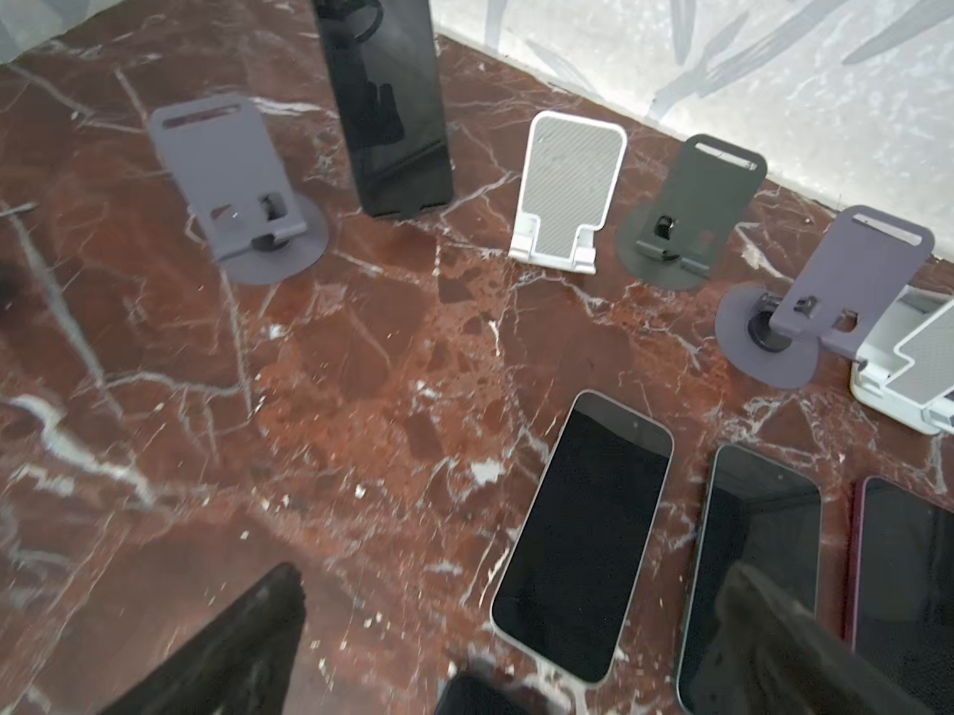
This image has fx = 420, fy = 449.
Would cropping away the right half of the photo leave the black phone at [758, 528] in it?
no

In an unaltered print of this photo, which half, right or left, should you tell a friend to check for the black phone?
right

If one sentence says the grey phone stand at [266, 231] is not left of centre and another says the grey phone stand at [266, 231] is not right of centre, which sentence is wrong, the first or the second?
the first

